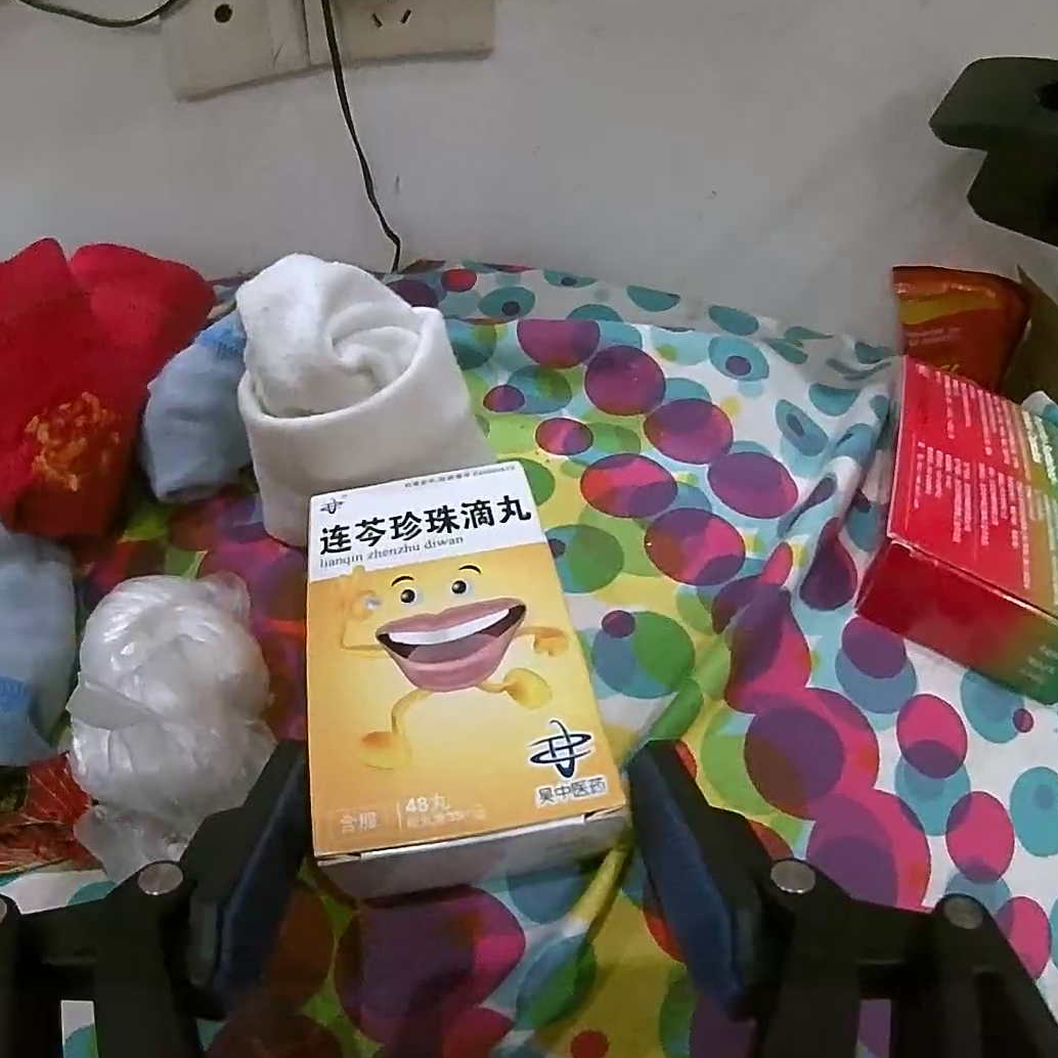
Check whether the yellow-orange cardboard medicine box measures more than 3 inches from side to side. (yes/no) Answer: no
